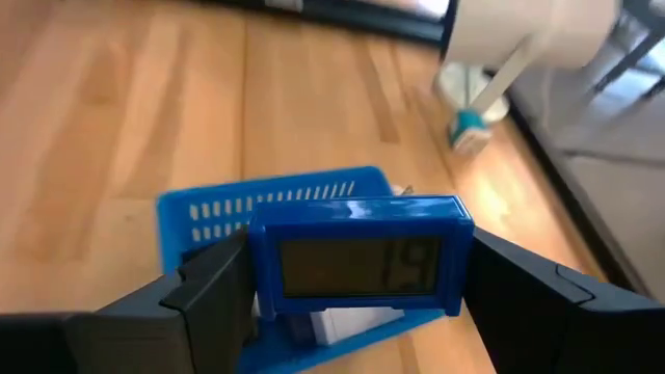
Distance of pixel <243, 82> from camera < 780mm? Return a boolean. true
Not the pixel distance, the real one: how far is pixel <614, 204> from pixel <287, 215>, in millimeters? My estimate is 2220mm.
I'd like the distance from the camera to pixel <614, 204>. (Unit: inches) Maybe 68.4in.
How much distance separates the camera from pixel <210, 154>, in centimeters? It's 28.9cm away.
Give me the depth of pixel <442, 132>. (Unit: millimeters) 395mm from the camera.
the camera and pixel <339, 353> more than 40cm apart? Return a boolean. false
